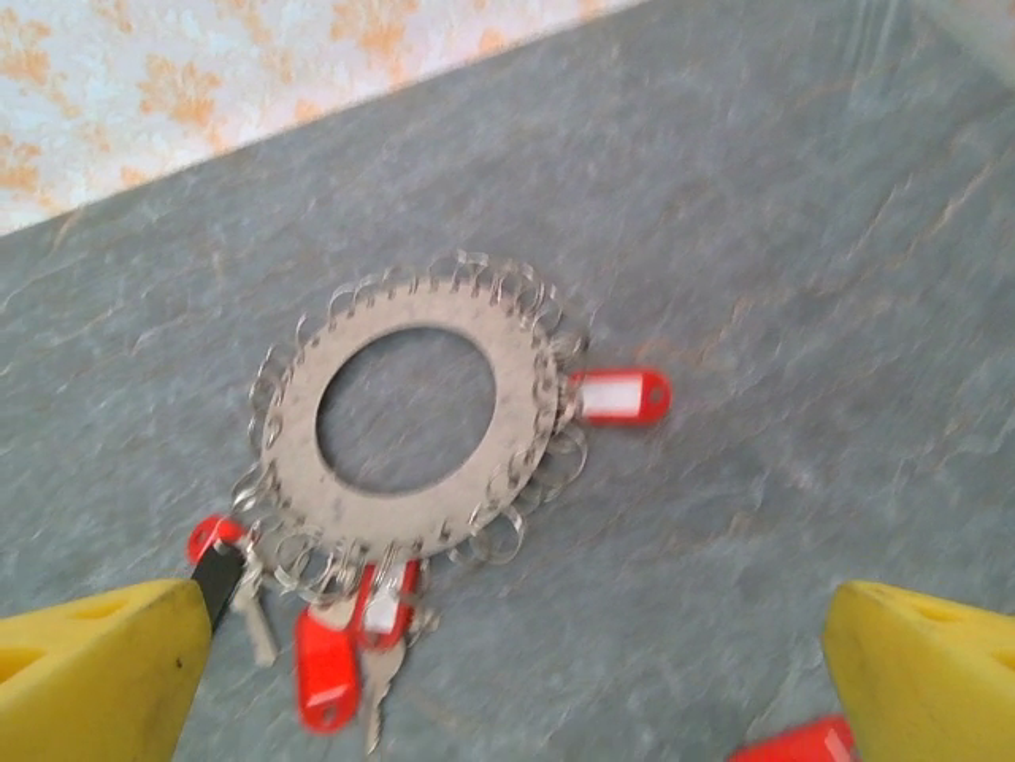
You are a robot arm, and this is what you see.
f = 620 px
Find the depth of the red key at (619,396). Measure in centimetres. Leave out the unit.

25.0

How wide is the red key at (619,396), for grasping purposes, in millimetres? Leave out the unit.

23

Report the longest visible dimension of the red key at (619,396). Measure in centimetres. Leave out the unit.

3.7

